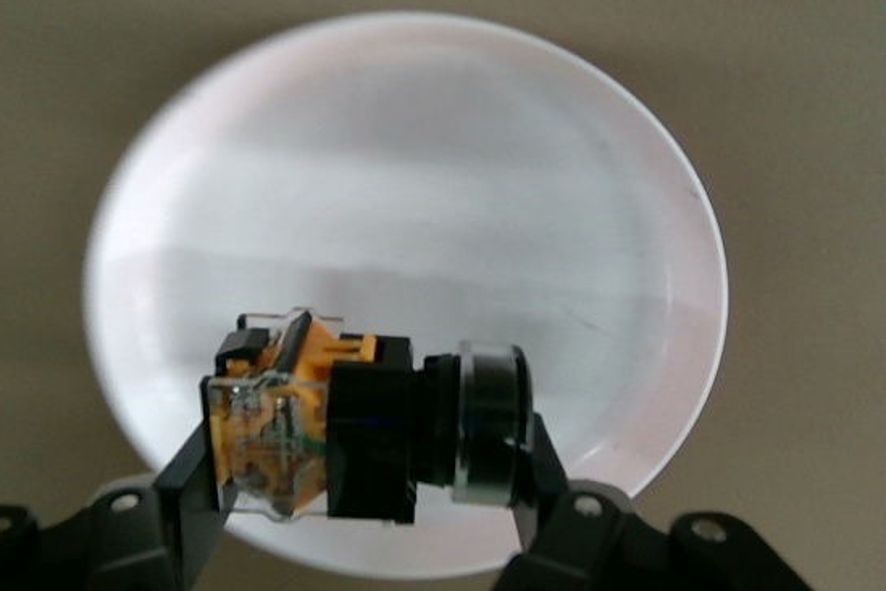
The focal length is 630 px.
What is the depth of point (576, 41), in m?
0.17
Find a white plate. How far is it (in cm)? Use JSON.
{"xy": [436, 178], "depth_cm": 18.5}
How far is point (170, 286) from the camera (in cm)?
19.2
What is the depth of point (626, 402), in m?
0.20
